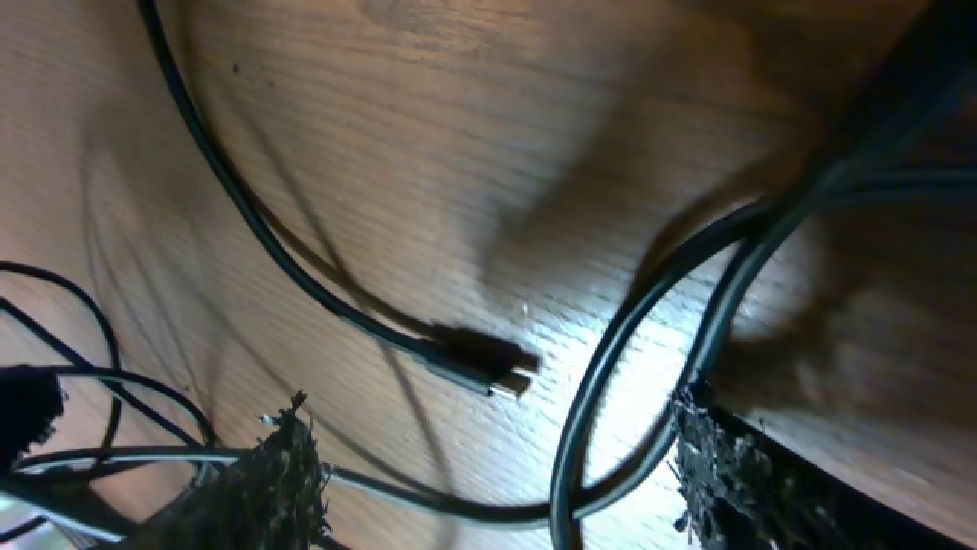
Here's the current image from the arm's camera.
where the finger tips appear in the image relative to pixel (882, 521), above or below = above
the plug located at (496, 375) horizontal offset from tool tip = right 3 mm
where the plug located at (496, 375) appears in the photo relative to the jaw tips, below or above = above
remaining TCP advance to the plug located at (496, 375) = 32 mm
